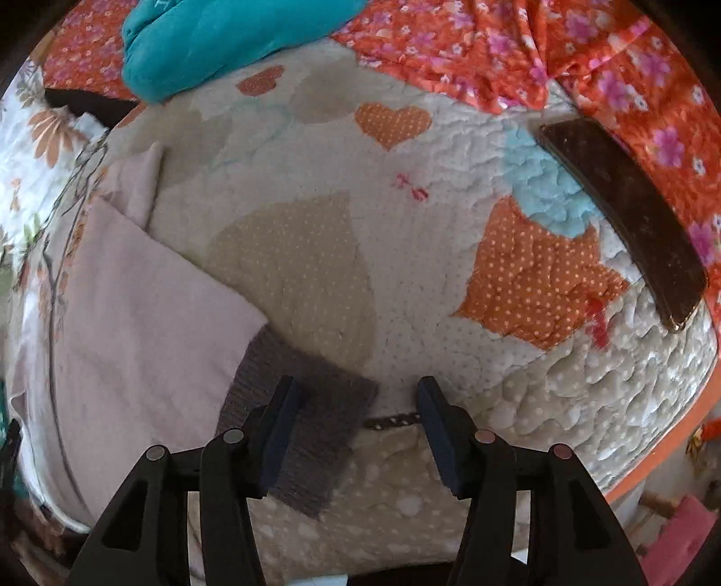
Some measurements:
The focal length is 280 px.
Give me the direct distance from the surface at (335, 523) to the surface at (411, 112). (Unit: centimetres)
26 cm
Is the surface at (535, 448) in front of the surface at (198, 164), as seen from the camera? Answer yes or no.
yes
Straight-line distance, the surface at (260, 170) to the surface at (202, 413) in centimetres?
17 cm
